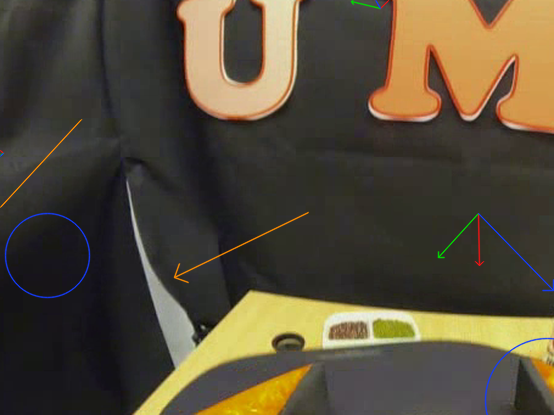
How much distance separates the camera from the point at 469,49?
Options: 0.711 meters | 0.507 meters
0.507 meters

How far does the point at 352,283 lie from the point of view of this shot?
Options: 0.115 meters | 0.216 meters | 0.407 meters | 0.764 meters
0.764 meters

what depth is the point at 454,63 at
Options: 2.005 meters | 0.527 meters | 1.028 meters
0.527 meters

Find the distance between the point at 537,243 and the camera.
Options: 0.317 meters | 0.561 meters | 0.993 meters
0.561 meters

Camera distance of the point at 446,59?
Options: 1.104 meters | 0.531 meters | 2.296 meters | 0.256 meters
0.531 meters

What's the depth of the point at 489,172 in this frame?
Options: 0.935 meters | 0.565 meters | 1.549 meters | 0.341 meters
0.565 meters

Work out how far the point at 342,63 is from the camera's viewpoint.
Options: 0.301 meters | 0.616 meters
0.616 meters

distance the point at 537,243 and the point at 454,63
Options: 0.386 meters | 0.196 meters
0.386 meters

